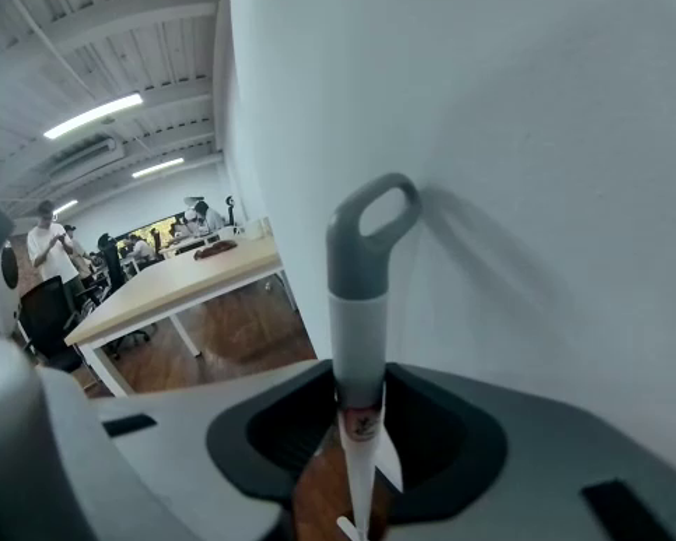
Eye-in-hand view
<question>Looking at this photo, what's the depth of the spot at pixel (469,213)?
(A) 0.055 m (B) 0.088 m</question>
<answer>(A) 0.055 m</answer>
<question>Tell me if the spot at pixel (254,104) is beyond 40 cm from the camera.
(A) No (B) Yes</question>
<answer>(A) No</answer>
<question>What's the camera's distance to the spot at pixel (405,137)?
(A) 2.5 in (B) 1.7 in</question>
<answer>(A) 2.5 in</answer>
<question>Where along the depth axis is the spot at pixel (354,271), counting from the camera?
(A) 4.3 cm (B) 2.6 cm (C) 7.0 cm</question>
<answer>(C) 7.0 cm</answer>
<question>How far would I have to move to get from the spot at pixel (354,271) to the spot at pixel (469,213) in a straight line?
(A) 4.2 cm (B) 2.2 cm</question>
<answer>(A) 4.2 cm</answer>
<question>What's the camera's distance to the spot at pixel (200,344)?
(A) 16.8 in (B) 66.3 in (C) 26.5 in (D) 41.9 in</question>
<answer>(B) 66.3 in</answer>
